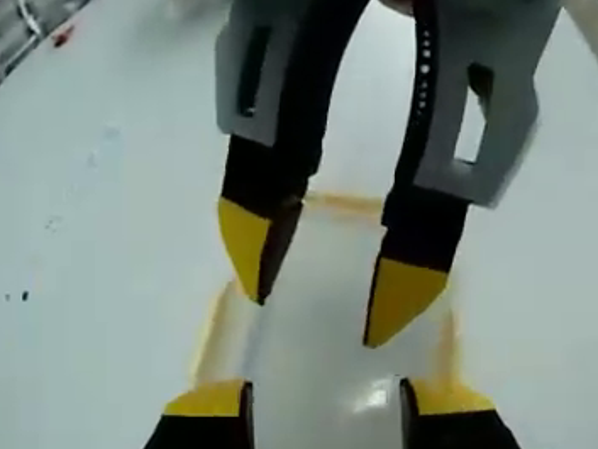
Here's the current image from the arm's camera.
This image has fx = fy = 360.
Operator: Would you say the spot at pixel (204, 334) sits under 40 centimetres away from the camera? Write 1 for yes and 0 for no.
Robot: 1
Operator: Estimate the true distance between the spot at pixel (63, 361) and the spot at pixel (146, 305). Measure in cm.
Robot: About 10 centimetres.
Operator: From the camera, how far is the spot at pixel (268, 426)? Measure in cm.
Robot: About 20 centimetres.
